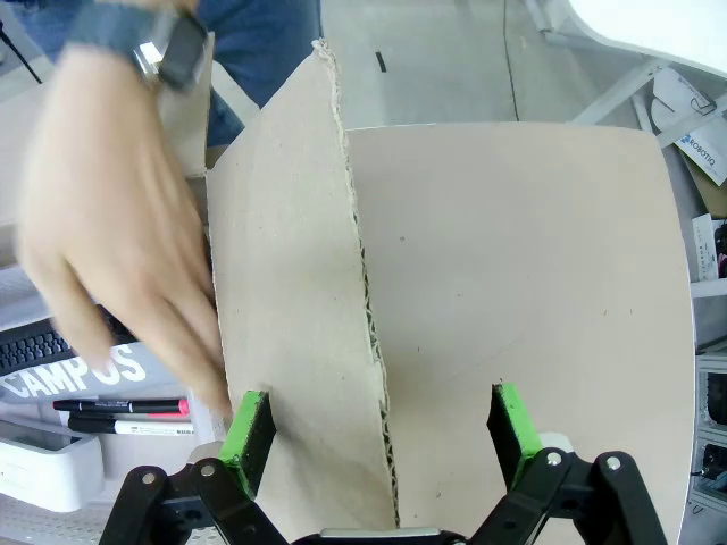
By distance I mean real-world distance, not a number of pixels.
Between pixel (103,387) and pixel (404,350), the distance is 24.9 cm.
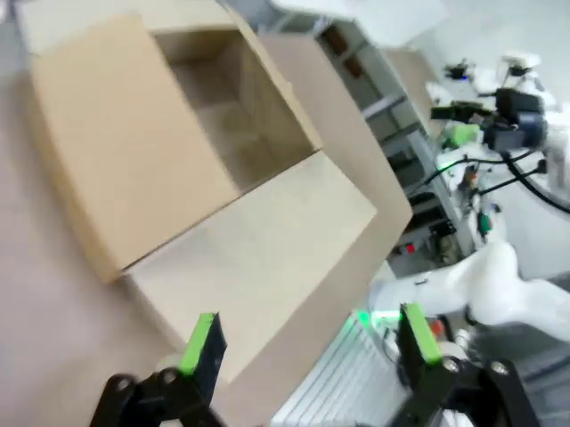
Between pixel (347,12) and the box at (240,241), the distance is 132.5 cm.
